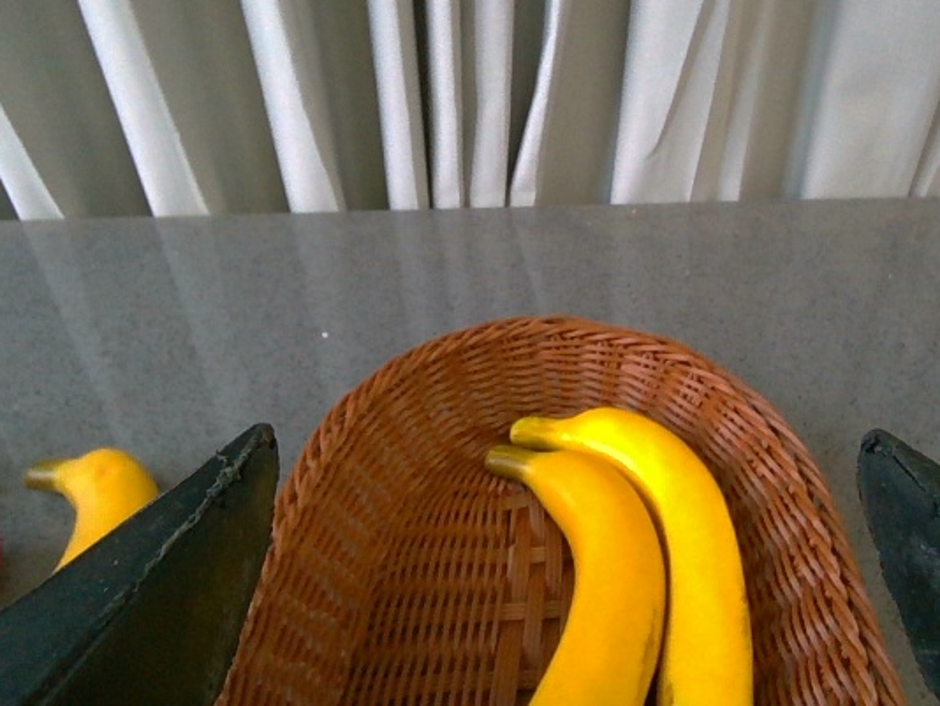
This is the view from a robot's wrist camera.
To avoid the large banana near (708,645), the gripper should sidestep left.
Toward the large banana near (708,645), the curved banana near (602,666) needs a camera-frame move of 40 mm right, 2 mm up and 11 mm forward.
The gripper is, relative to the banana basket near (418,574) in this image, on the right.
